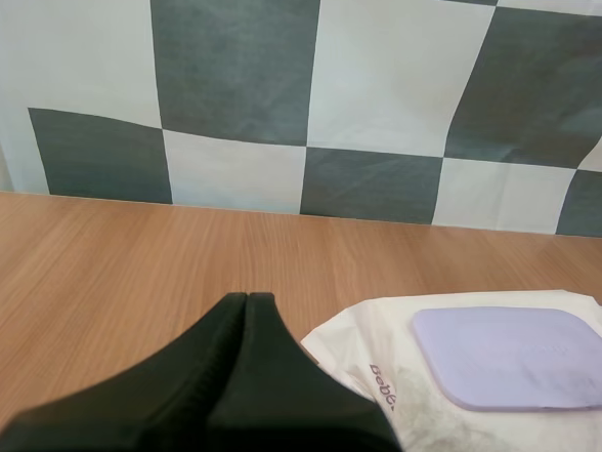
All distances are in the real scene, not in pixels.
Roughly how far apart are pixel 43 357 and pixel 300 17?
1.156 ft

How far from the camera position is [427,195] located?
1.503 feet

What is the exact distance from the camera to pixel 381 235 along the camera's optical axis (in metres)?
0.452

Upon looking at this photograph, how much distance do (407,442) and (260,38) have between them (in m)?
0.353

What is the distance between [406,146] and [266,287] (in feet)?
0.707

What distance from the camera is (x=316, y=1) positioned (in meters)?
0.365

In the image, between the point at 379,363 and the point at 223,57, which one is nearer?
the point at 379,363

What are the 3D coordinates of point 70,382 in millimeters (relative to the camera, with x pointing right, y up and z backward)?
(-152, -103, -257)

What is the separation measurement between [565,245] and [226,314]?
48.3 centimetres

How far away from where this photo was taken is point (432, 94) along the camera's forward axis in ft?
1.318

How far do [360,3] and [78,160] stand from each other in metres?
0.343

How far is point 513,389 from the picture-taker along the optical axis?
18.4cm

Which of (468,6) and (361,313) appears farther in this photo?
(468,6)

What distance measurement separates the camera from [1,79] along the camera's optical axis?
1.316 feet

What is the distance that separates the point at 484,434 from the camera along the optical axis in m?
0.172

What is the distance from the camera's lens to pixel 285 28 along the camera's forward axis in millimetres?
377

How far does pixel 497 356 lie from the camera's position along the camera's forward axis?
0.657 ft

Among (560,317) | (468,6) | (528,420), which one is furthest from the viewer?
(468,6)

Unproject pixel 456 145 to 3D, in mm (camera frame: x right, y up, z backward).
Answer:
(168, 88, -432)

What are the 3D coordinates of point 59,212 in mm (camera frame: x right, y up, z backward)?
(-271, 15, -443)

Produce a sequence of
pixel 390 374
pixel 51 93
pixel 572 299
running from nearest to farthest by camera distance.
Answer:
pixel 390 374
pixel 572 299
pixel 51 93

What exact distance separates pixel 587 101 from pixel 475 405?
1.212ft

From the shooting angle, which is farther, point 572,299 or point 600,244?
point 600,244
